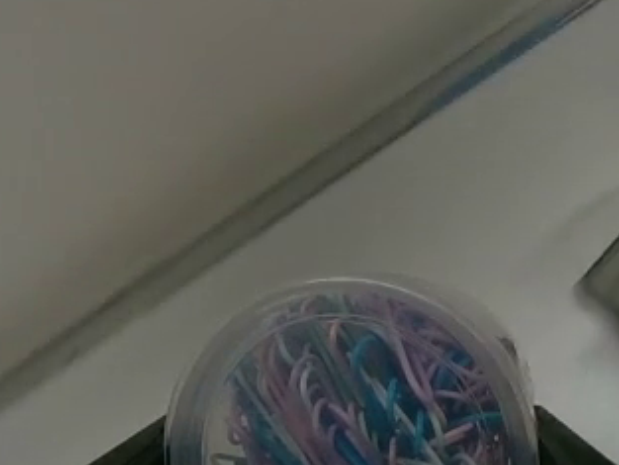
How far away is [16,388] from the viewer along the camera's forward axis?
18.98 inches

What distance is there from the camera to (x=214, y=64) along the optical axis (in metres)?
0.360

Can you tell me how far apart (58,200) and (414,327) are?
30.4 centimetres

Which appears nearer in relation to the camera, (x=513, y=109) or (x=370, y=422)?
(x=370, y=422)

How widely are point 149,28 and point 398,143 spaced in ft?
0.440

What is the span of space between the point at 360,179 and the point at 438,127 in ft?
0.153

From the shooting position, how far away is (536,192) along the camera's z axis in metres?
0.355

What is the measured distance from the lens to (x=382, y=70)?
40.4 centimetres

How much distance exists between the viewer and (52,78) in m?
0.334

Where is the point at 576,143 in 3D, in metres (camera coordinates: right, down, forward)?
(0.122, -0.041, 0.353)

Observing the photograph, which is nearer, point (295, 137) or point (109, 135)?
point (109, 135)

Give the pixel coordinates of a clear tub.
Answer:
(353, 462)

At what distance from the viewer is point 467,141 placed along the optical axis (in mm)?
381

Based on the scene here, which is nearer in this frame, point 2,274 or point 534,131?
point 534,131

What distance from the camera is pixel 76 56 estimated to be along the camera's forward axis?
328 millimetres

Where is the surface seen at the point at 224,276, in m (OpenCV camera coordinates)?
(-0.045, 0.024, 0.428)

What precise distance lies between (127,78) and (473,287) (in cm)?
17.6

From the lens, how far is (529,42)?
15.00 inches
